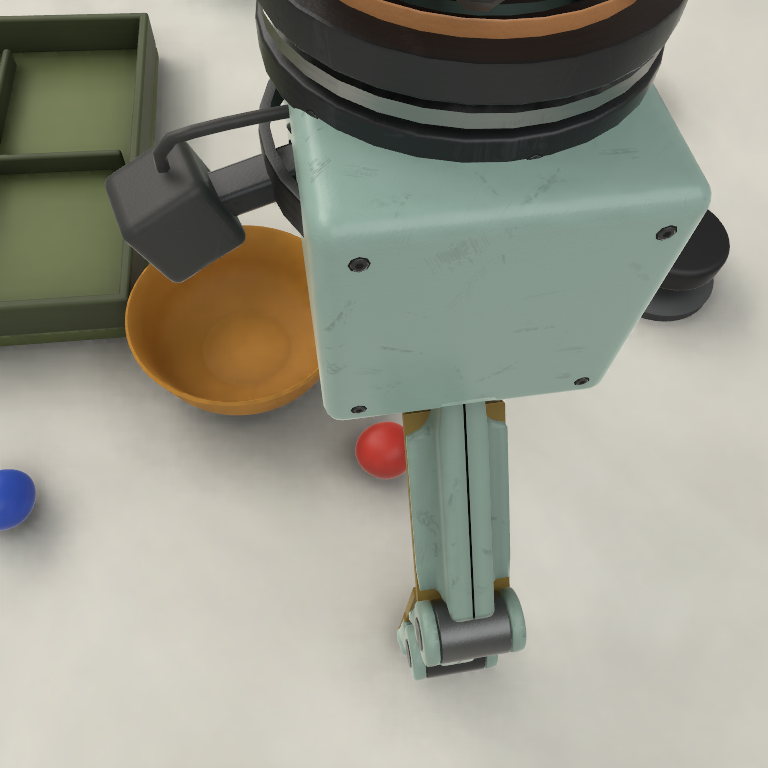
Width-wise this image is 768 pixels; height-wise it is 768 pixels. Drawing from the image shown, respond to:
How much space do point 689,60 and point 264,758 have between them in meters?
0.588

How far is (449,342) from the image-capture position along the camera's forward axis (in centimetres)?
15.8

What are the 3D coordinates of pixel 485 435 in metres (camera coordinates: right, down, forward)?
(0.030, 0.015, 0.198)

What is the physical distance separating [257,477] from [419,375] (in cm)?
21.0

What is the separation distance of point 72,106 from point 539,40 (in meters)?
0.456

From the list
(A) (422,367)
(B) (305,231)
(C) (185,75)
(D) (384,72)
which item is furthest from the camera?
(C) (185,75)

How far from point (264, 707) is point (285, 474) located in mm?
112

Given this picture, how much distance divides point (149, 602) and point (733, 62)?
1.951ft

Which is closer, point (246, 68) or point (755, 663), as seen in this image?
point (755, 663)

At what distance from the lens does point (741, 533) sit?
1.172ft

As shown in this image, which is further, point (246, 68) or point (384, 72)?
point (246, 68)

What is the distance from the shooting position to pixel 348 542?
343mm

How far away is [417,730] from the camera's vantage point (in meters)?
0.303

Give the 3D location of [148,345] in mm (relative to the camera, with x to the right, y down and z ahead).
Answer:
(-125, -20, 360)

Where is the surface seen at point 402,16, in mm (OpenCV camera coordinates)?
(3, -63, 115)

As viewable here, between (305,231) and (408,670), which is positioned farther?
(408,670)

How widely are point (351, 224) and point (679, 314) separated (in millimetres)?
352

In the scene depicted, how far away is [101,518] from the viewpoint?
13.47 inches

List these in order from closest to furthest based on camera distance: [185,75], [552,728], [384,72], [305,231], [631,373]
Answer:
[384,72] < [305,231] < [552,728] < [631,373] < [185,75]

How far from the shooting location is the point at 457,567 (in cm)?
21.1

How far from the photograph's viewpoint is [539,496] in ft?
1.185

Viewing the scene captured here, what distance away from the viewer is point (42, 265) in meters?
0.406

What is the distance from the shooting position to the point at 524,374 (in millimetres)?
178
